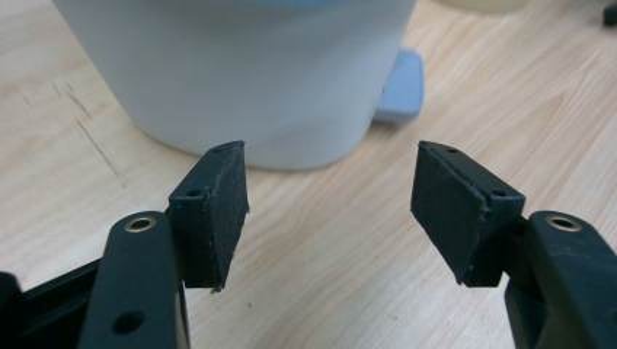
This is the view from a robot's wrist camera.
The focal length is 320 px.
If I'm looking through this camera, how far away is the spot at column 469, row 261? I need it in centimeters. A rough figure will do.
Depth: 8 cm.
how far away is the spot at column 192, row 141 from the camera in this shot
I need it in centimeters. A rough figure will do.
The spot at column 192, row 141 sits about 20 cm away.
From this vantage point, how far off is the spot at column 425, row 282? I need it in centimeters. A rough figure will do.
It's 17 cm away.
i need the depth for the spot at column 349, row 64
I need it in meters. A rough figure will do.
0.15 m or so.
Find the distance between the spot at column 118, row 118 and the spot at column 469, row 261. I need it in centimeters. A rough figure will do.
About 24 cm.
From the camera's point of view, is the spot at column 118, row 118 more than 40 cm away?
nope
